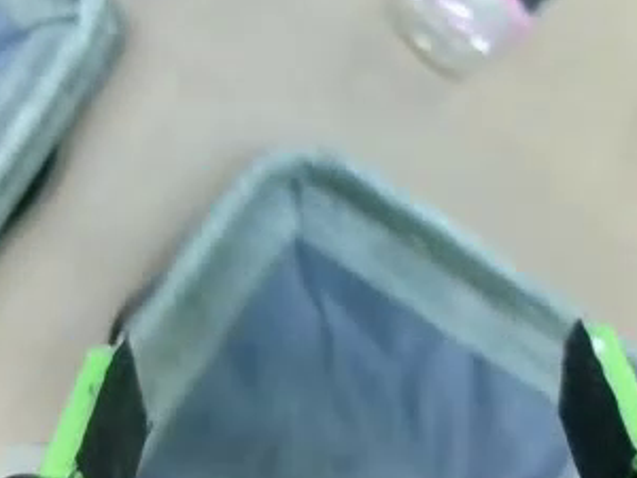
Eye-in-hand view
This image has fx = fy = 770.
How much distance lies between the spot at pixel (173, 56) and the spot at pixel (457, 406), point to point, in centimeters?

22.3 centimeters

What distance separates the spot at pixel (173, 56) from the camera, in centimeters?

35.8 centimeters

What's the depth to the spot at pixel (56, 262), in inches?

13.8 inches

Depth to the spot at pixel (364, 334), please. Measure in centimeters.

37.6 centimeters

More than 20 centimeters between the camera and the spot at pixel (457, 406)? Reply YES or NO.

YES

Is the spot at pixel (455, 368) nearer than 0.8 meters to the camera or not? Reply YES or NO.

YES

